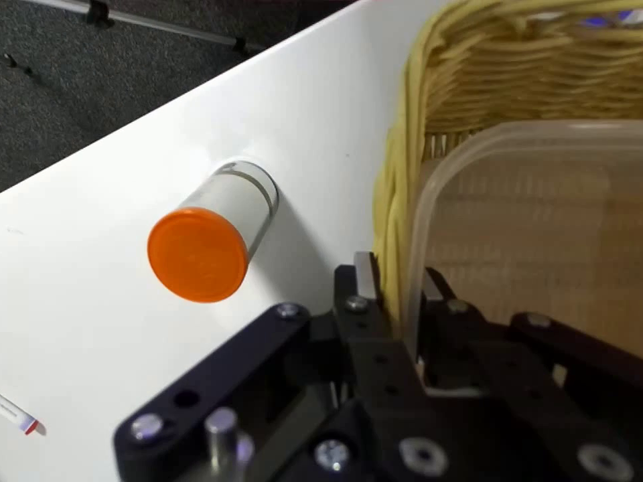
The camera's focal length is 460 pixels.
Input: Is distance camera to pixel [11, 43] smaller than 550 millimeters? Reply YES or NO.
Output: NO
Input: Is distance camera to pixel [258, 186] smaller than 770 millimeters? Reply YES or NO.
Output: YES
Input: Is distance camera to pixel [119, 305] smaller than 400 millimeters? Reply YES or NO.
Output: NO
